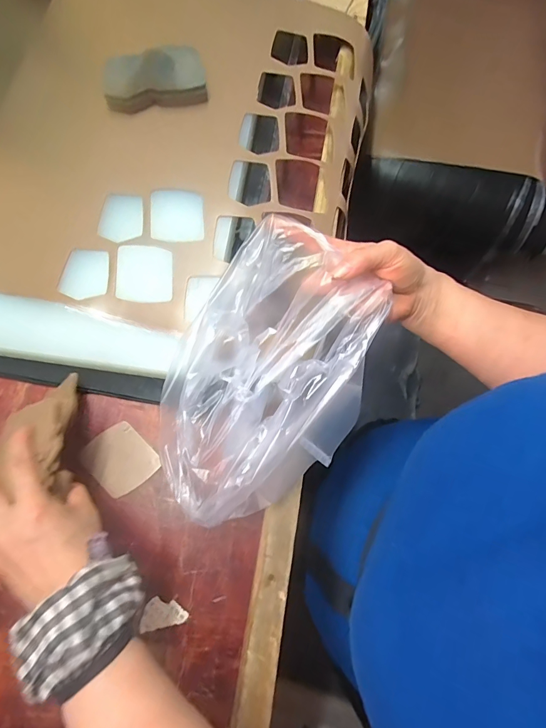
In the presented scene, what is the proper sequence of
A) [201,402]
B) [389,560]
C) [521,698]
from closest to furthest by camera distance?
[521,698]
[389,560]
[201,402]

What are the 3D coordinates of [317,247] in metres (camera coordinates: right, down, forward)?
(0.041, -0.107, 0.353)

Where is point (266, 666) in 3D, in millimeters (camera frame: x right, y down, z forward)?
(-6, 270, 341)

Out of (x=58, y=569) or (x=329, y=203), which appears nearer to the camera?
(x=58, y=569)

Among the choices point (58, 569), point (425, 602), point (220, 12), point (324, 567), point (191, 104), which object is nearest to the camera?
point (425, 602)

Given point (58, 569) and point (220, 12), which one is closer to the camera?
point (58, 569)

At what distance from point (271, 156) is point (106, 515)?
0.452 m

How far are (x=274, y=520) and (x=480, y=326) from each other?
271mm

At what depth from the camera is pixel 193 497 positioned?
1.142 ft

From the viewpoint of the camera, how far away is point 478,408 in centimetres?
25.9

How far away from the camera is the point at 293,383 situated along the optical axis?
31.5cm

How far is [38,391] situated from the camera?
42.9cm

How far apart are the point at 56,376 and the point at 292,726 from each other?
114.8 centimetres

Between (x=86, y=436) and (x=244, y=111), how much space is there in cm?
44.4

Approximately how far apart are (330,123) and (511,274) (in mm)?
1111

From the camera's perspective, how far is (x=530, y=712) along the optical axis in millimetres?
151

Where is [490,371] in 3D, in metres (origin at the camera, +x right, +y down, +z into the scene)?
(0.210, 0.007, 0.368)

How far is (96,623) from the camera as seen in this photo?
0.261m

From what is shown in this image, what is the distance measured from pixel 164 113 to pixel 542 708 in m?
0.599

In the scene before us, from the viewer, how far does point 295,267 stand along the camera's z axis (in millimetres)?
334

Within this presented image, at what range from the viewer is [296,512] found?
14.89 inches

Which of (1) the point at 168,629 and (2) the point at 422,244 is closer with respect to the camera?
(1) the point at 168,629

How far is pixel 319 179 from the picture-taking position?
0.498 metres
